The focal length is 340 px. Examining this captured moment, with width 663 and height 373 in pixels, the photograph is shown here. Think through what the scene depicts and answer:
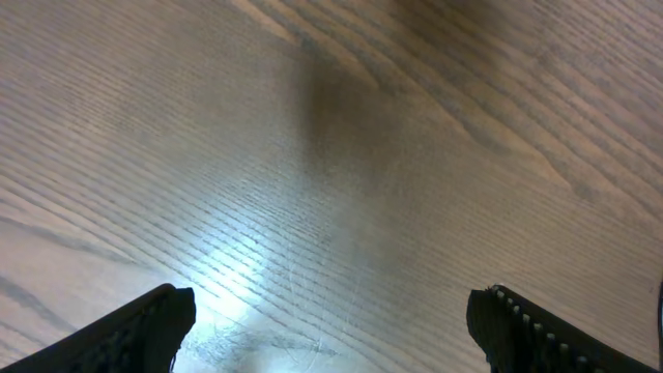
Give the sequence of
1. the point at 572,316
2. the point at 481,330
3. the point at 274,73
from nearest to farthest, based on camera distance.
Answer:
the point at 481,330 → the point at 274,73 → the point at 572,316

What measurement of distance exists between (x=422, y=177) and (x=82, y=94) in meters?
0.23

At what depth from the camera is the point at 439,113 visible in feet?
0.76

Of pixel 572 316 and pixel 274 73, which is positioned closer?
pixel 274 73

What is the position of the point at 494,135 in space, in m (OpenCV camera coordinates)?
(0.112, -0.036, 0.234)

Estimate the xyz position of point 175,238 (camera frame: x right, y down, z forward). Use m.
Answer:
(-0.108, 0.035, 0.229)

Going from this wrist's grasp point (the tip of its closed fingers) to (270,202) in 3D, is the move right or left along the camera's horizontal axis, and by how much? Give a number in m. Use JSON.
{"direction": "left", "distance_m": 0.042}

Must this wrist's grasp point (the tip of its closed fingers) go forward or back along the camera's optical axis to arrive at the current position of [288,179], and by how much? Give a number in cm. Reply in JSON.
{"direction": "forward", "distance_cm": 13.4}

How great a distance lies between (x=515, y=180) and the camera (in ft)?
0.78

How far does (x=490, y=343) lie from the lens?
0.300 ft

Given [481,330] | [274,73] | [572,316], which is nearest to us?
[481,330]

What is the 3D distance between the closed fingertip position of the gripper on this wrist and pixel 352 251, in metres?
0.14

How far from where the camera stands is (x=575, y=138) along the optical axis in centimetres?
23.8

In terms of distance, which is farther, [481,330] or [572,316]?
[572,316]

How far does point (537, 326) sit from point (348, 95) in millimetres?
182

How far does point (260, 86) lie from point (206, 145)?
0.174 feet

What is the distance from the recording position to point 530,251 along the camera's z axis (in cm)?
24.5

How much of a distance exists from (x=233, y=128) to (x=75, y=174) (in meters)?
0.11

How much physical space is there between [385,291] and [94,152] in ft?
0.72

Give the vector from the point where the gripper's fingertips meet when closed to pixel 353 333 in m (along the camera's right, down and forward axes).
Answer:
(0.015, 0.072, 0.148)

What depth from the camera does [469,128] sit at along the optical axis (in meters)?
0.23

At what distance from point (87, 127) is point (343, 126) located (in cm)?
16.8

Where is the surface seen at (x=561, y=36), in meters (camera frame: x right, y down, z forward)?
(0.158, -0.104, 0.230)

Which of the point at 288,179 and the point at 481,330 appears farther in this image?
the point at 288,179

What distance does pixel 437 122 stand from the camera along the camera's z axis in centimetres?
23.1

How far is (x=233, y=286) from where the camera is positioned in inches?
9.23

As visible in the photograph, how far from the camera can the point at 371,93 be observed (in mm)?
226
